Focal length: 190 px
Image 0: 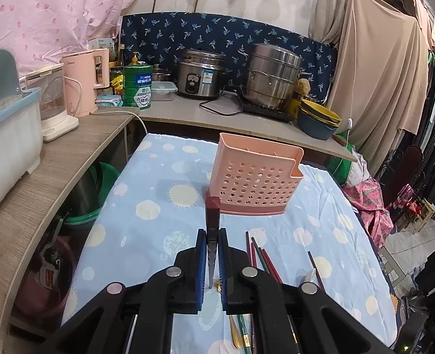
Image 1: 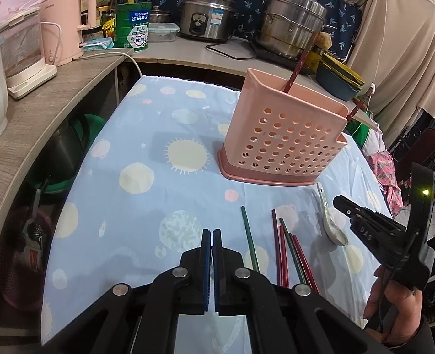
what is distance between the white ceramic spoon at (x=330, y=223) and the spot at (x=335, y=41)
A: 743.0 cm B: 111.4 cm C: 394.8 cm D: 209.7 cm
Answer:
B
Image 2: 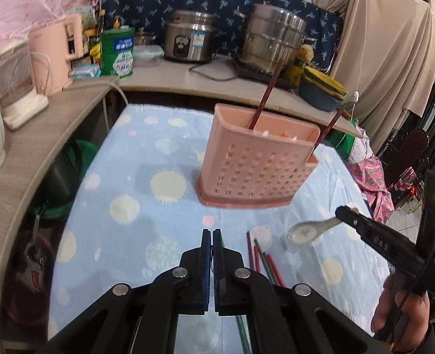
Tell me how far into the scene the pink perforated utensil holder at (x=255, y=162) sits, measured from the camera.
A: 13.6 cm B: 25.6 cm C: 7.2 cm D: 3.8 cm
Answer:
B
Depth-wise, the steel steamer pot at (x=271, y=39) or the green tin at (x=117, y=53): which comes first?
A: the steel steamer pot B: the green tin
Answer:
B
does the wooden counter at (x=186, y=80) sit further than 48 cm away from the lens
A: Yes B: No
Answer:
A
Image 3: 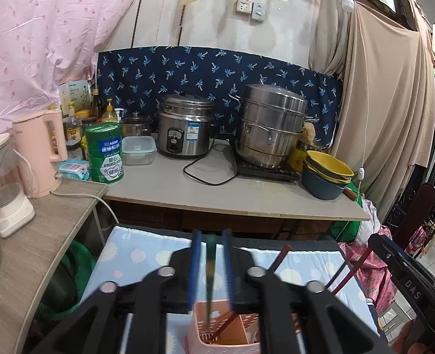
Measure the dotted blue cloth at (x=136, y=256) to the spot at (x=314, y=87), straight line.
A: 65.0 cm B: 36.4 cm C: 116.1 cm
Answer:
C
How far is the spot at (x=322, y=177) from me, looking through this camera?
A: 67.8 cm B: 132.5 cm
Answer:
A
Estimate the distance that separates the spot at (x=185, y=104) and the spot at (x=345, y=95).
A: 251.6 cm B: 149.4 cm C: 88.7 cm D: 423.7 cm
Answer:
C
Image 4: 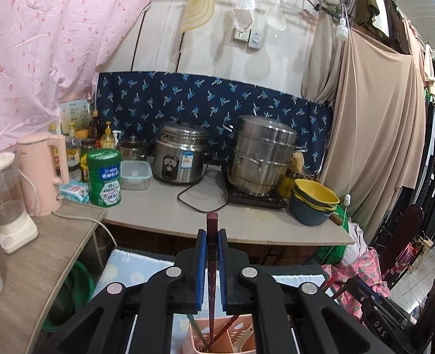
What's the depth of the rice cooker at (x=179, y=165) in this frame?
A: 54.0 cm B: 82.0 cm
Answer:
B
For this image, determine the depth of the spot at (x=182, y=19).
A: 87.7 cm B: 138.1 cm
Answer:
A
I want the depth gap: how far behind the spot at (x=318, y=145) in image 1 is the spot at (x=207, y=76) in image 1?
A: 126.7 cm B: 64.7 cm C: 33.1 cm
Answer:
C
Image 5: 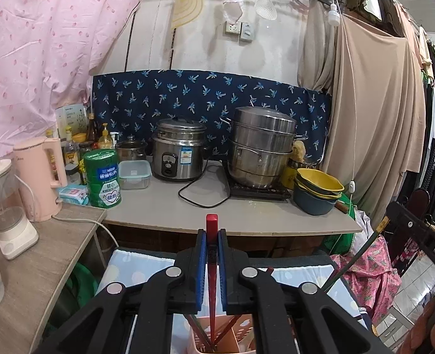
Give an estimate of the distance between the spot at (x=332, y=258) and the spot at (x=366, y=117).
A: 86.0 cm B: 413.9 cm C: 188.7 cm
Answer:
A
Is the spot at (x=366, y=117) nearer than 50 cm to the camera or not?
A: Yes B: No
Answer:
B
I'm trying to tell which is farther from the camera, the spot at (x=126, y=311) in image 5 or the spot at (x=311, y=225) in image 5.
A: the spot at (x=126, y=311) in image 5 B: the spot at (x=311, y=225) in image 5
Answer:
B
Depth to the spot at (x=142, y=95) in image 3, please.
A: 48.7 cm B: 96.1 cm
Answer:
B
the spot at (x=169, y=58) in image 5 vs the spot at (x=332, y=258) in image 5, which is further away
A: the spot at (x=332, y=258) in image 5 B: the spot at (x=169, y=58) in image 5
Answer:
B
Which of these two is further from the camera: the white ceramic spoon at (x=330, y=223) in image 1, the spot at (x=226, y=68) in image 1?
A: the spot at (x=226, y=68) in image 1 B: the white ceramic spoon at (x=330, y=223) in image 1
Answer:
A
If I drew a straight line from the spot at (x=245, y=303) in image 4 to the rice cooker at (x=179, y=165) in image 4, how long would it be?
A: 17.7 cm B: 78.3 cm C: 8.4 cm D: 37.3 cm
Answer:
B
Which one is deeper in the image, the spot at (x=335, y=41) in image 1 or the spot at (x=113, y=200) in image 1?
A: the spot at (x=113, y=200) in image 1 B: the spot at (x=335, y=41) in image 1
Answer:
B
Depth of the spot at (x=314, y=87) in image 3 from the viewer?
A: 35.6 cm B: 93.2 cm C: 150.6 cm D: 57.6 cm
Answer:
B
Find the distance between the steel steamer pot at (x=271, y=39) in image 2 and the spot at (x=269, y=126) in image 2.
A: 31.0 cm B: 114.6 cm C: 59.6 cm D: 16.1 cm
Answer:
C
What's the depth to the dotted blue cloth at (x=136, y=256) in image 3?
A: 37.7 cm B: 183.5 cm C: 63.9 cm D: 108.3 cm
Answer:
A
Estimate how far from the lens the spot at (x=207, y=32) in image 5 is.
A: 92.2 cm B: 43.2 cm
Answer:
A
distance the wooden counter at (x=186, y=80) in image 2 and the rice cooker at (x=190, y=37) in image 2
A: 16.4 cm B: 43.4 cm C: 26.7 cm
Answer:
C
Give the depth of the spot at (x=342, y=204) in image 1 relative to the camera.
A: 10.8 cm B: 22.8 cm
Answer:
B
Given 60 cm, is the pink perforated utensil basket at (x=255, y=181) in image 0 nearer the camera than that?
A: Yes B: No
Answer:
A
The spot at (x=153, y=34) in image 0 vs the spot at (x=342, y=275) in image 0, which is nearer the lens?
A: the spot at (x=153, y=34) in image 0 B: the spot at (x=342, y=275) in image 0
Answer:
B
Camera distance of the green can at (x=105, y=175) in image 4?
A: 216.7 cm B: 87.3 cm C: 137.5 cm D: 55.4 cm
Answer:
D
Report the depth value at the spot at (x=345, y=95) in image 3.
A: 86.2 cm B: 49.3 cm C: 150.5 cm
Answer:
A
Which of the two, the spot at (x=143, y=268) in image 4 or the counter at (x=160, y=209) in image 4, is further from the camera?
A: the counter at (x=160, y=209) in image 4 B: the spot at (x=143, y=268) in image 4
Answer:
A
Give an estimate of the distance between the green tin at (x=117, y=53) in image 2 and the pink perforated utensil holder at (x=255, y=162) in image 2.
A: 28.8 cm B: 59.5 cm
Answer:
B
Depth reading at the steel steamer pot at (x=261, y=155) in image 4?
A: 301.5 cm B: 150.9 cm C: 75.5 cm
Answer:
C
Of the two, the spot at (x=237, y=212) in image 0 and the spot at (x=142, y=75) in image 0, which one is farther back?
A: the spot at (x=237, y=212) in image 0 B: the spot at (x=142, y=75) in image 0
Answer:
B
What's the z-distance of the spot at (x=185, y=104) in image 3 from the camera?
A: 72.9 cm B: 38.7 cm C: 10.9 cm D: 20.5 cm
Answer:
A
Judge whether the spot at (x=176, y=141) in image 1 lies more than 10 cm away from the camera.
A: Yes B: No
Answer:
A
